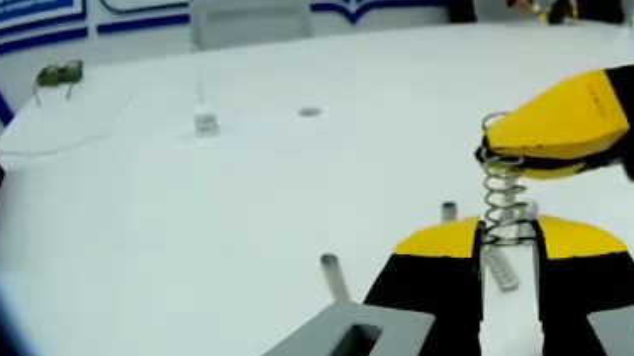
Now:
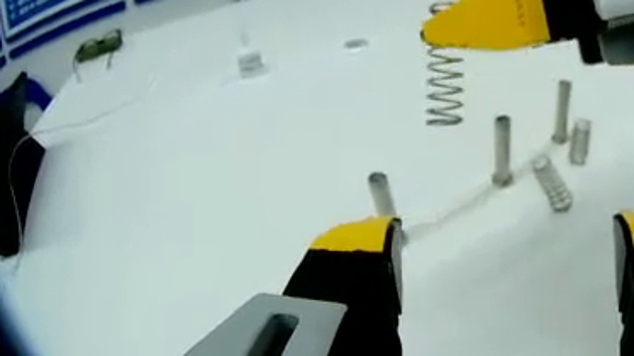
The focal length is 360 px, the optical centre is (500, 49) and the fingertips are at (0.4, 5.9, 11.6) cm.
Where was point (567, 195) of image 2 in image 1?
[514, 276]
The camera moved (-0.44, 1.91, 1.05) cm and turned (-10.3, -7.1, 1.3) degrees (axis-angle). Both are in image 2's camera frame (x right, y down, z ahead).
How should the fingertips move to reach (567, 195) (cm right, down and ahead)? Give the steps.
Match in image 1: (514, 276)
Lens distortion: too large to triangulate
Depth: about 24.4 cm
Right of the camera: about 4.9 cm
Down from the camera: about 10.6 cm
From the fingertips = (right, down, depth) - fingertips = (4.9, 10.6, 24.4) - (0.4, 5.9, 11.6) = (4.5, 4.7, 12.8) cm
Between the fingers? no
